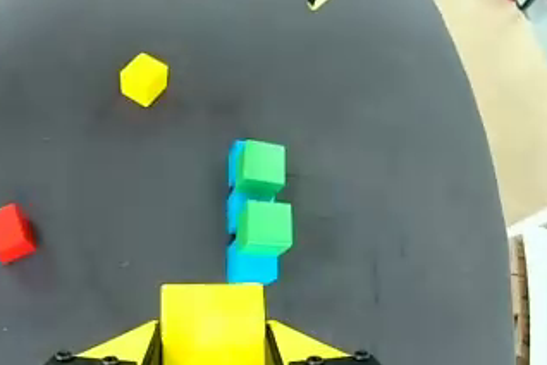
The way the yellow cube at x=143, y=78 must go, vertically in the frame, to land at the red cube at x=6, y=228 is down.
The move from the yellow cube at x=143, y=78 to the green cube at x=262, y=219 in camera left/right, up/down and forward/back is 9.4 centimeters to the right, 11.6 centimeters down and 6.3 centimeters back.
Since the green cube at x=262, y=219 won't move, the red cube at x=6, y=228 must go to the right in the image to meet it.
